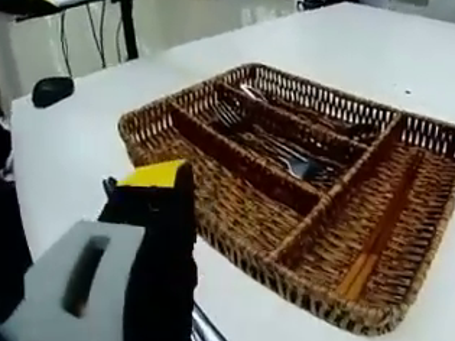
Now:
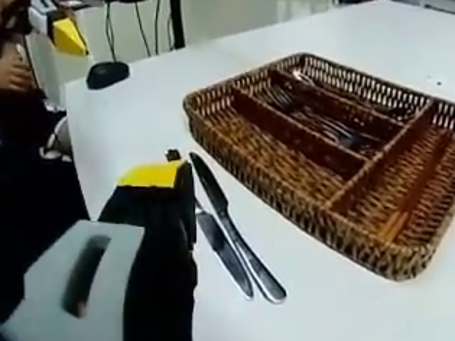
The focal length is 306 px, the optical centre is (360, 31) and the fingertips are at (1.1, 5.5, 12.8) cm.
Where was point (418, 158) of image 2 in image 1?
[386, 184]
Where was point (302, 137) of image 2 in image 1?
[248, 165]
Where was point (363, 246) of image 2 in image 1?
[321, 303]
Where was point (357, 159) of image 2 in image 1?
[311, 194]
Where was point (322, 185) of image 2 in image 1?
[273, 223]
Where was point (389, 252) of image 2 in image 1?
[353, 313]
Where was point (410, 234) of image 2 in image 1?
[381, 281]
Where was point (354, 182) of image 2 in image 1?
[307, 224]
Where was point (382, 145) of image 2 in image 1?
[341, 173]
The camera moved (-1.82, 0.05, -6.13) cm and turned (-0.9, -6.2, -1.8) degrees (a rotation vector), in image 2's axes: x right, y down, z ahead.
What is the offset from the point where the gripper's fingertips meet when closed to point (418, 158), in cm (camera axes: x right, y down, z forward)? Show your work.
In image 1: (386, 184)
Lens distortion: too large to triangulate
Depth by eye ≈ 36.0 cm
Right of the camera ≈ 7.4 cm
Down from the camera ≈ 16.1 cm
From the fingertips = (right, down, depth) − fingertips = (7.4, 16.1, 36.0) − (1.1, 5.5, 12.8) = (6.3, 10.6, 23.2) cm
Between the fingers? no
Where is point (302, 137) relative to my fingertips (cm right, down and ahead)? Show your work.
In image 1: (248, 165)
Lens distortion: too large to triangulate
Depth by eye ≈ 34.5 cm
Right of the camera ≈ -6.9 cm
Down from the camera ≈ 12.7 cm
From the fingertips = (right, down, depth) − fingertips = (-6.9, 12.7, 34.5) − (1.1, 5.5, 12.8) = (-8.0, 7.2, 21.7) cm
Between the fingers? no
